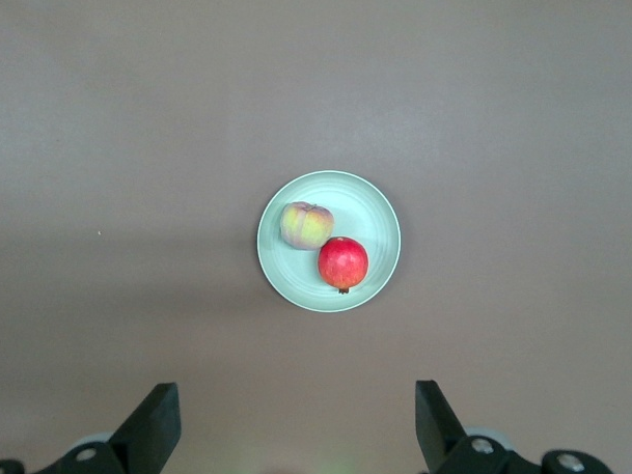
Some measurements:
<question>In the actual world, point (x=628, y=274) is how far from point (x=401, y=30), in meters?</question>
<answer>Looks like 0.548 meters.</answer>
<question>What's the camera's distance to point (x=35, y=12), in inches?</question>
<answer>23.5 inches or so.</answer>
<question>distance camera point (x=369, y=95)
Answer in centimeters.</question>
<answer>It's roughly 61.6 centimeters from the lens.</answer>
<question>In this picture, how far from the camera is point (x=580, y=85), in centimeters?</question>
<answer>I'd estimate 61.5 centimeters.</answer>
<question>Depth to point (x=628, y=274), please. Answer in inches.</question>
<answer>25.9 inches or so.</answer>
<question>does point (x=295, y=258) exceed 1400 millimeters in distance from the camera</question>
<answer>No</answer>
